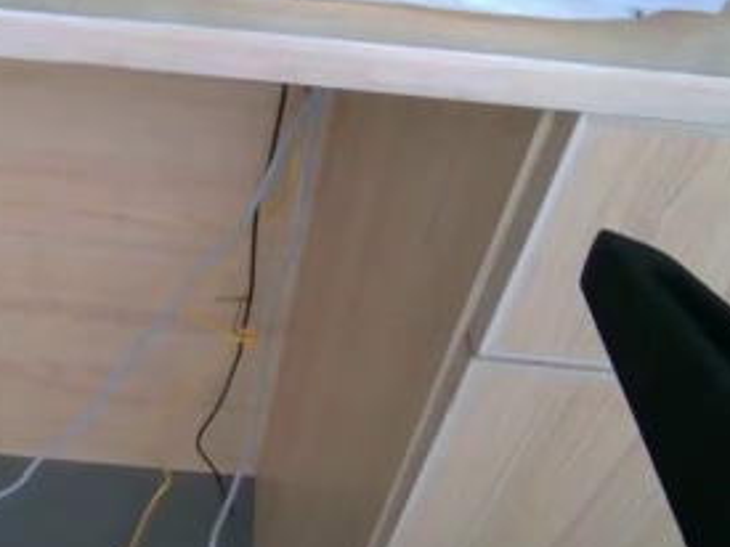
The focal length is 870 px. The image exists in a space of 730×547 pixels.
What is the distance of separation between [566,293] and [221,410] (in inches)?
27.89

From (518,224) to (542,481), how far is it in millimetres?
154

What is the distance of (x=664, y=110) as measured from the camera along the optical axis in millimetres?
302

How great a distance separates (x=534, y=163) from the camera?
332mm

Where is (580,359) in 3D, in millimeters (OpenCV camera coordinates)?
(86, 36, 384)

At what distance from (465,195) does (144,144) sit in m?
0.46

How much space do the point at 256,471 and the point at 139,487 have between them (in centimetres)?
14.6

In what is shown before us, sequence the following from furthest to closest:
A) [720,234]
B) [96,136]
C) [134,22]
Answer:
[96,136] → [720,234] → [134,22]

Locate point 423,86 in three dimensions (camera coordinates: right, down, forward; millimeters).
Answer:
(17, -59, 286)

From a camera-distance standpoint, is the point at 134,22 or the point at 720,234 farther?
the point at 720,234

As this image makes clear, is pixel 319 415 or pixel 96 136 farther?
pixel 96 136

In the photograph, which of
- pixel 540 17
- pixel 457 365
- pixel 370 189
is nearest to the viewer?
pixel 540 17

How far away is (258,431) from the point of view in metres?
1.03

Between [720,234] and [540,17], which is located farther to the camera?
[720,234]

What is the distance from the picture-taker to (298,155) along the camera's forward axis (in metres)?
0.78

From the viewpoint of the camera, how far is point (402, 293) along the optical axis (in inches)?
18.74

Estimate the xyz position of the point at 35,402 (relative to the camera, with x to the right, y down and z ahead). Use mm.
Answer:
(-389, 153, 987)

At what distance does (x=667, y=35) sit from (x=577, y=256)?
0.265 feet

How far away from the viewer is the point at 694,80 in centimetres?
29.7

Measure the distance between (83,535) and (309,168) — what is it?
0.53m

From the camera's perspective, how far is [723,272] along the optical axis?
35.7 centimetres

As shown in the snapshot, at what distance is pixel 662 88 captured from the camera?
297 mm

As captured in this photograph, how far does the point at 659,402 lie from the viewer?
0.12 meters
